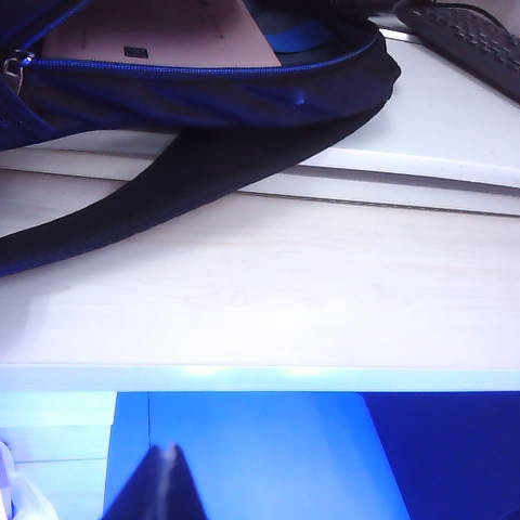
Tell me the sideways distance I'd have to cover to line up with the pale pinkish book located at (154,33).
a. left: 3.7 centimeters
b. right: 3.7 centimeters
a.
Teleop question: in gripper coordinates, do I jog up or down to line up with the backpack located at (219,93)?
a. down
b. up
b.
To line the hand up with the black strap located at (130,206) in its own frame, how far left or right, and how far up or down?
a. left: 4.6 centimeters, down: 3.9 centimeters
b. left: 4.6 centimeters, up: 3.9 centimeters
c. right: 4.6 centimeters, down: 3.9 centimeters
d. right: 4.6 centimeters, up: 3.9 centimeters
a.
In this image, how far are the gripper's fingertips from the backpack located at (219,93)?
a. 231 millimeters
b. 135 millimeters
a.
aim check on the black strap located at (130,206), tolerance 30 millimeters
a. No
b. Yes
a.
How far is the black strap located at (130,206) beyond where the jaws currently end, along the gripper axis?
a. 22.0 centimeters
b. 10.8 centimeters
a.
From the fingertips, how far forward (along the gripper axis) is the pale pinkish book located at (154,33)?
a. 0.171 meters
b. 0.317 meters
b.
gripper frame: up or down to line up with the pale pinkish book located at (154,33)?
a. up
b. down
a.
